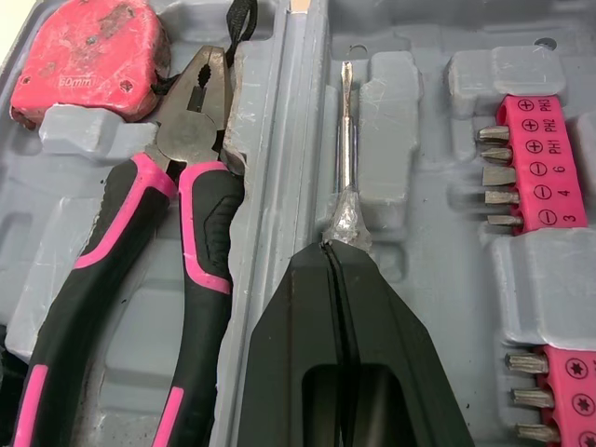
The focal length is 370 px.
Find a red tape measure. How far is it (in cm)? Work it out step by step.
Position in the image: (88, 65)
Opposite edges: (23, 65), (168, 65)
Apparent span = 168 - 23 = 145 px
Physical span ≈ 5.9 cm
Depth = focal length × physical span / apparent span = 370 × 5.9 / 145 = 15.1 cm
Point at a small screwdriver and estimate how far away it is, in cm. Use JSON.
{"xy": [346, 130], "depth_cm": 12.0}
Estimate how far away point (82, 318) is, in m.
0.107
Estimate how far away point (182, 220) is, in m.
0.113
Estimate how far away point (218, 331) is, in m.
0.101
